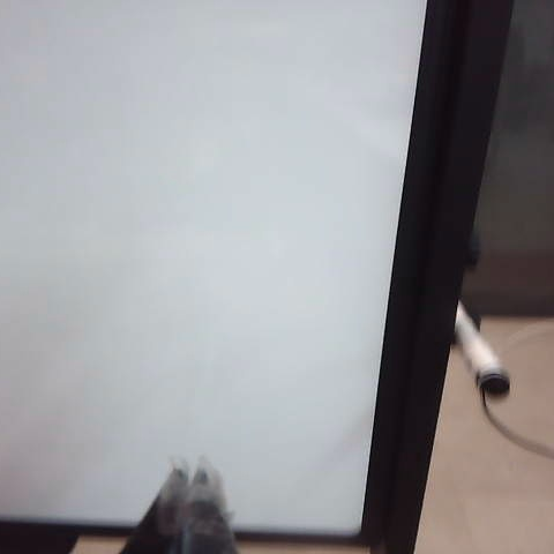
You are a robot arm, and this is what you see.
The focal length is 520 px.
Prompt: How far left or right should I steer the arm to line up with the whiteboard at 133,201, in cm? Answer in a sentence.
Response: I'd say 5.8 centimeters to the left.

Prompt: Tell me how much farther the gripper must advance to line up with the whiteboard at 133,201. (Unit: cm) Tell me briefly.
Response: Estimated 22.4 centimeters.

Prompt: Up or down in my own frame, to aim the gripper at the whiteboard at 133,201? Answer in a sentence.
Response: The gripper should go down.

